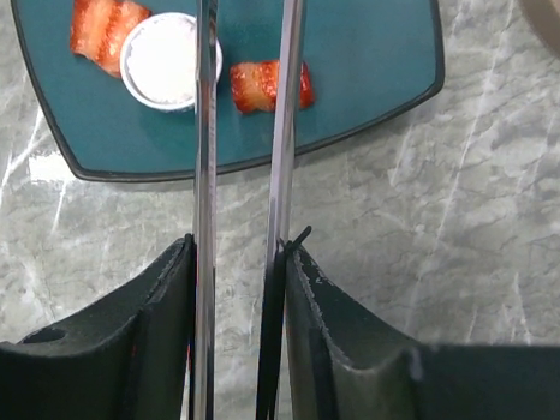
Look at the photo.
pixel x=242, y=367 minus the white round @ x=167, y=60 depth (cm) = 3.4
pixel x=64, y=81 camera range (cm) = 20.4
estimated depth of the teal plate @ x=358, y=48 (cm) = 21.1
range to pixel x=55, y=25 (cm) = 20.5
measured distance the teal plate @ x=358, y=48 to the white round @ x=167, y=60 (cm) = 8.5
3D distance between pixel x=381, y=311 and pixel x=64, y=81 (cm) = 18.0
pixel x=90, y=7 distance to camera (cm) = 20.2
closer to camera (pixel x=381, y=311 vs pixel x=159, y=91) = pixel x=159, y=91
